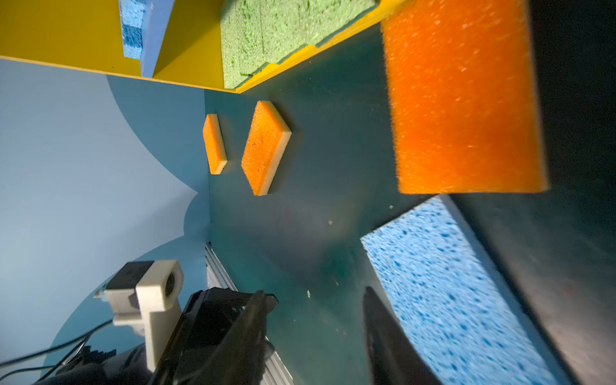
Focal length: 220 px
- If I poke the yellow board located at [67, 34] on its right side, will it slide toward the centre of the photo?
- no
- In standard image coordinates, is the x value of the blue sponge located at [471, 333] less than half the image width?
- no
